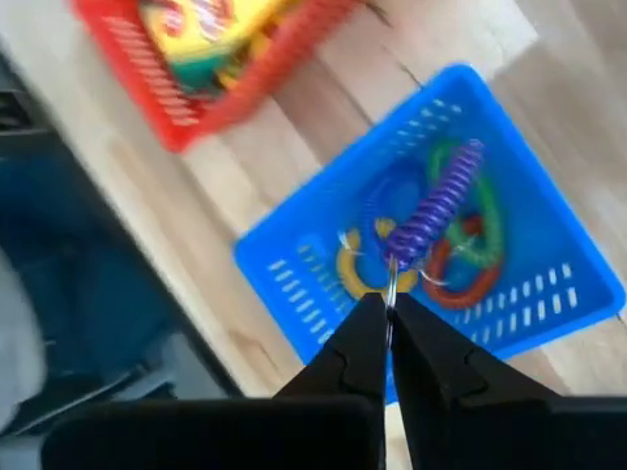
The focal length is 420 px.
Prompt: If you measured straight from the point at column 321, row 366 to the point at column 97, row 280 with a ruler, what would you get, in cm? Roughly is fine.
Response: 89 centimeters.

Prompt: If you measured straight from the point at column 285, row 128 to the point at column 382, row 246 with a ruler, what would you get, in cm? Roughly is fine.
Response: 10 centimeters.

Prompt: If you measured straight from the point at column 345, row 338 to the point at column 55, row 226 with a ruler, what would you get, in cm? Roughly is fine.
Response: 91 centimeters.

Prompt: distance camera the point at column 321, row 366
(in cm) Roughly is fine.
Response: 7 centimeters.

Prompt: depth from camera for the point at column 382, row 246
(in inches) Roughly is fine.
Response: 9 inches.

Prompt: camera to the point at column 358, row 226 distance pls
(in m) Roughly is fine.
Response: 0.25 meters.

